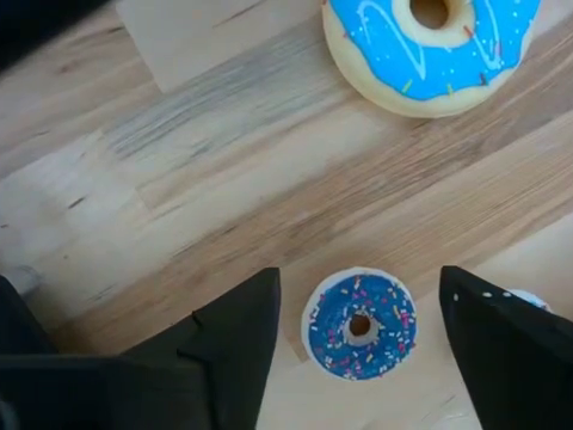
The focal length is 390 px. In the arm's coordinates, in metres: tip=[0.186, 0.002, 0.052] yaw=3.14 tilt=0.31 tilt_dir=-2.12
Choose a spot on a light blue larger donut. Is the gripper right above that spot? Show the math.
Light blue larger donut: at (432, 48)
Spot straight below the gripper: (327, 250)
Gap right in the picture ≈ 0.035 m
Gap up in the picture ≈ 0.079 m
Picture right, in the arm's axes = (cos(yaw), sin(yaw)) = (cos(3.14), sin(3.14)) = (-1.000, 0.002)
Picture up, in the arm's axes = (-sin(yaw), cos(yaw)) = (-0.002, -1.000)
Move = gap right × picture right + gap up × picture up = 0.035 × (-1.000, 0.002) + 0.079 × (-0.002, -1.000) = (-0.035, -0.079) m
Target = tip + move = (0.186, 0.002) + (-0.035, -0.079) = (0.151, -0.077) m
Distance to move = √((-0.035)² + (-0.079)²) = 0.086 m
Lined up (within 0.02 m)? 0.086 ≥ 0.02, so no
